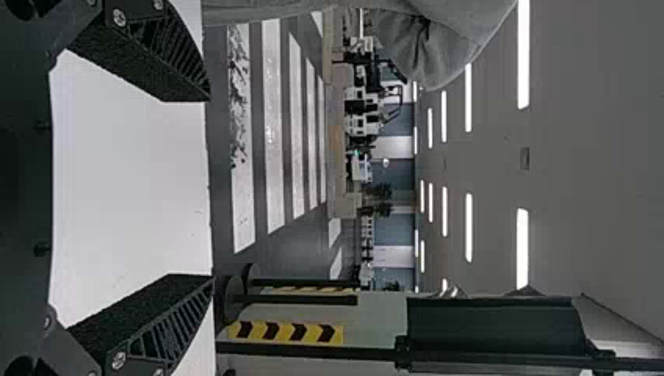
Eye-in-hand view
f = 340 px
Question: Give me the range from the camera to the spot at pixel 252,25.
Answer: 2.85 metres

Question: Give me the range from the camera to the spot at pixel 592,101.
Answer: 2.62 metres

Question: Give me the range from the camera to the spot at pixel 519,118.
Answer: 4.00 metres

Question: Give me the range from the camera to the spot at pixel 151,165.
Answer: 0.46 metres

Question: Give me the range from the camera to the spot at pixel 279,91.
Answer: 3.61 metres

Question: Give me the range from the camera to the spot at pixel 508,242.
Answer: 4.39 metres

